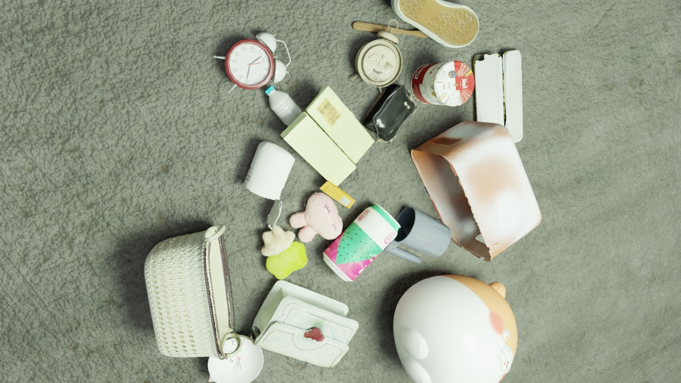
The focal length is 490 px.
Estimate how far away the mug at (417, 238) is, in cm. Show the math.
Edges: (395, 219), (450, 241)
True span ≈ 13.2 cm
Span in the image = √((450 − 395)² + (241 − 219)²) = 59 px
Depth = focal length × true span / span in the image = 490 × 13.2 / 59 = 109.6 cm
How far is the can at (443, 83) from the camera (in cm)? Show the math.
Edges: (411, 83), (475, 83)
True span ≈ 13.1 cm
Span in the image = 475 − 411 = 64 px
Depth = focal length × true span / span in the image = 490 × 13.1 / 64 = 100.3 cm
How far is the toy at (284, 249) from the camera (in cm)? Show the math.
Edges: (273, 226), (299, 269)
True span ≈ 10.6 cm
Span in the image = √((299 − 273)² + (269 − 226)²) = 50 px
Depth = focal length × true span / span in the image = 490 × 10.6 / 50 = 103.9 cm
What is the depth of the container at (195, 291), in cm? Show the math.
Edges: (183, 234), (195, 357)
True span ≈ 23.5 cm
Span in the image = √((195 − 183)² + (357 − 234)²) = 124 px
Depth = focal length × true span / span in the image = 490 × 23.5 / 124 = 92.9 cm
